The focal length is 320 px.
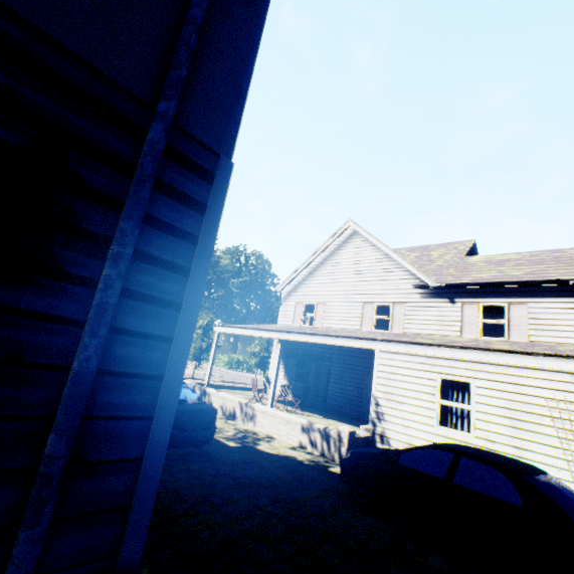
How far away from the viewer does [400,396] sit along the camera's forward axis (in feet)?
35.4

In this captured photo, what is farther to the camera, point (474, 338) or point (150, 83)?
point (474, 338)

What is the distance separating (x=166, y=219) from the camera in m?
2.04

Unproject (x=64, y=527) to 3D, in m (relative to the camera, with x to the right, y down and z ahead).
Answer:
(-1.11, 1.19, 1.62)

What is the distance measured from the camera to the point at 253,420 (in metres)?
12.6

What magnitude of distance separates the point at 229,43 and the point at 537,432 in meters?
10.5

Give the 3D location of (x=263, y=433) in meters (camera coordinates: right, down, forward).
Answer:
(-0.87, 5.29, 11.84)

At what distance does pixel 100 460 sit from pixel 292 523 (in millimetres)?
5107

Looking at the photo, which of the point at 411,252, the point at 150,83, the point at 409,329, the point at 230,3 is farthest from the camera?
the point at 411,252

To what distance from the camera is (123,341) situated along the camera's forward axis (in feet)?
6.02

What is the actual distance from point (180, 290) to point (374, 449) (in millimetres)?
6959

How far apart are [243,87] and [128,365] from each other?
89.4 inches

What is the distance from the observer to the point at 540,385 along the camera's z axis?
8573 mm

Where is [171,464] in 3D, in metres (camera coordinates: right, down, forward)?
(-2.58, 3.93, 7.21)

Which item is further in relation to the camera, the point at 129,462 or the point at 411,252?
the point at 411,252

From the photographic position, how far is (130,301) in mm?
1866

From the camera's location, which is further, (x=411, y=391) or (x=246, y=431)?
(x=246, y=431)

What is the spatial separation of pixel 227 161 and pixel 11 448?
210cm

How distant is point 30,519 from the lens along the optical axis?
1.42 m

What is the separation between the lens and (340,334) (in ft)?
43.9

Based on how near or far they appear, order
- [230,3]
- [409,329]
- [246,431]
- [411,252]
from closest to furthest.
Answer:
[230,3] < [246,431] < [409,329] < [411,252]

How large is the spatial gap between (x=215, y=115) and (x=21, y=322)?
1.83 m

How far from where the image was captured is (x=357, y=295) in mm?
18763
